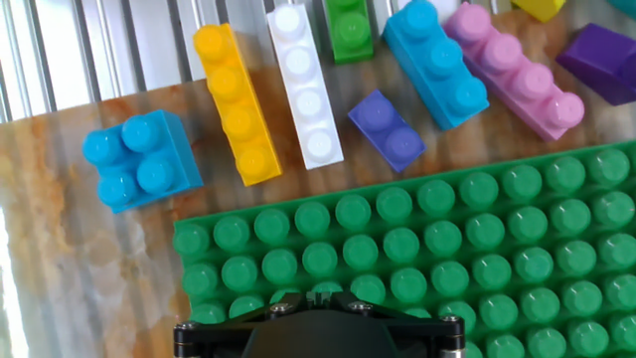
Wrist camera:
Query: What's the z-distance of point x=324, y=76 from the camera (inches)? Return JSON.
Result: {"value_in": 14.7}
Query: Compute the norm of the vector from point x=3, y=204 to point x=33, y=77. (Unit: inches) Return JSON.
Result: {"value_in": 4.4}
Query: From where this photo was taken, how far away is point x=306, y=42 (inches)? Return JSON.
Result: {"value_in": 13.8}
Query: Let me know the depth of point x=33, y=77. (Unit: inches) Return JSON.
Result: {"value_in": 15.1}
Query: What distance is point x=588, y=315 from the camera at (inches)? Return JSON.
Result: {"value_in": 13.6}
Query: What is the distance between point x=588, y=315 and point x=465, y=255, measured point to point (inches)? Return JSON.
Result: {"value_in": 4.1}
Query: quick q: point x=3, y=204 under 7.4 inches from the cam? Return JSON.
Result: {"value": false}
